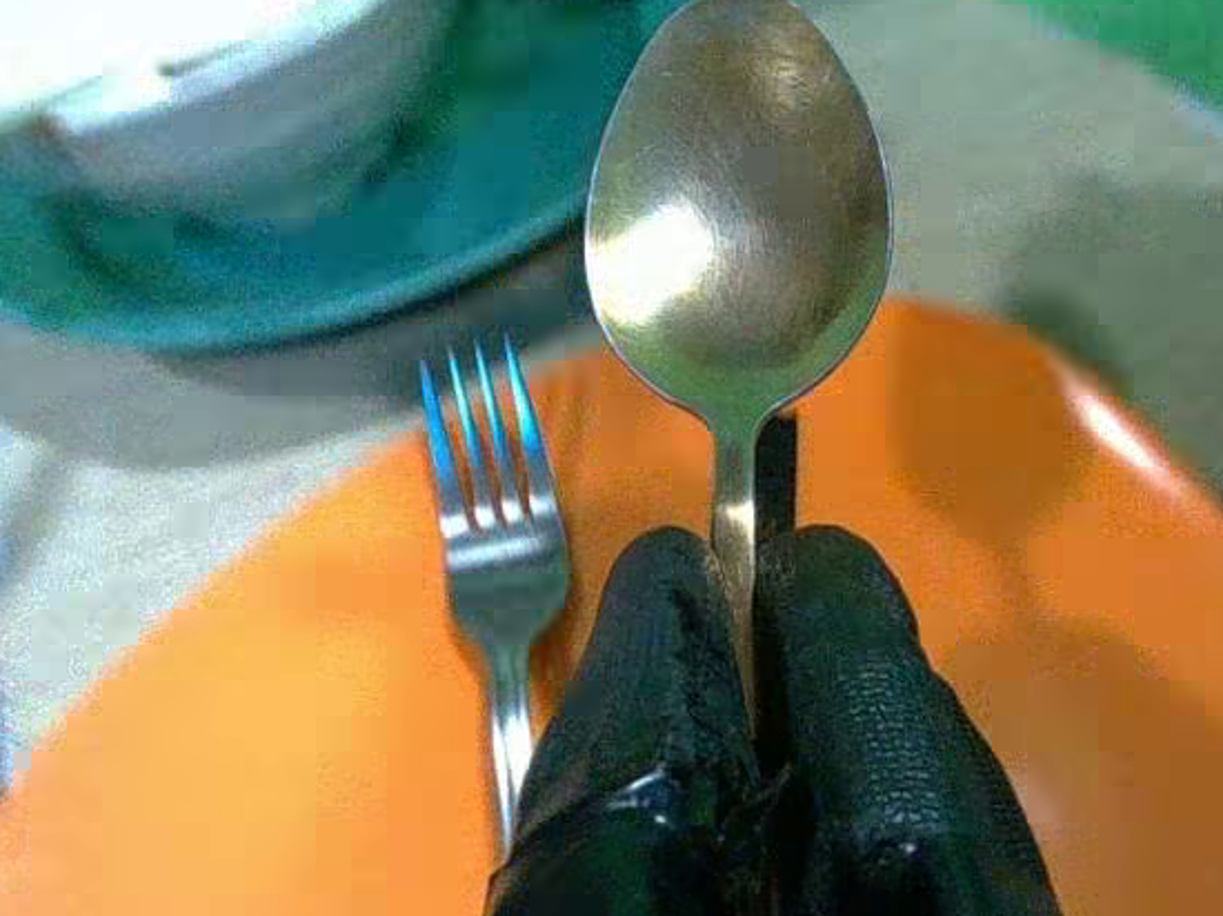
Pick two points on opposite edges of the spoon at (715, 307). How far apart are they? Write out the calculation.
Real size ≈ 3.9 cm
Edge pixels: (585, 258), (845, 356)
Size in pixels = √((845 − 585)² + (356 − 258)²) = 278 px
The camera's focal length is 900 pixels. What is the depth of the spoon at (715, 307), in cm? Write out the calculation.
Depth = focal length × real size / size in pixels = 900 × 3.9 / 278 = 12.6 cm
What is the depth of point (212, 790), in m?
0.160
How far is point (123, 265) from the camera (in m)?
0.235
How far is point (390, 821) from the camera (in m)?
0.156
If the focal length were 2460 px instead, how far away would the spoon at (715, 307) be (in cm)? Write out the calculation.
Depth = focal length × real size / size in pixels = 2460 × 3.9 / 278 = 34.5 cm
